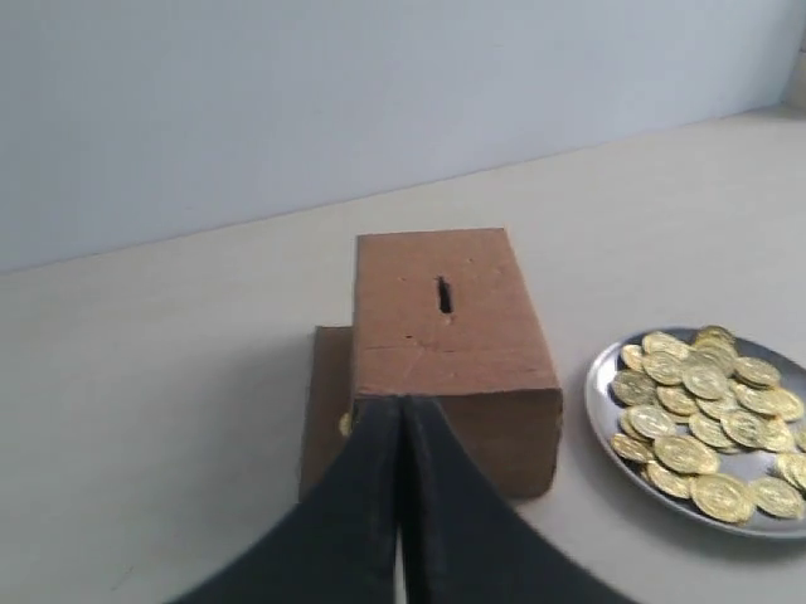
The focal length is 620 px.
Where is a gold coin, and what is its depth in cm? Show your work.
Pixel: (776, 497)
Edge pixels: (776, 478), (776, 516)
Span in the image = 516 - 478 = 38 px
Physical span ≈ 2.9 cm
Depth = focal length · physical span / span in the image = 620 · 2.9 / 38 = 47.3 cm
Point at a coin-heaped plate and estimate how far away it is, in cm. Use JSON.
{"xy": [757, 464], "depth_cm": 46.7}
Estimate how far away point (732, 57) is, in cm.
89.2
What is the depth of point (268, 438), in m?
0.51
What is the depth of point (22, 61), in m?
0.60
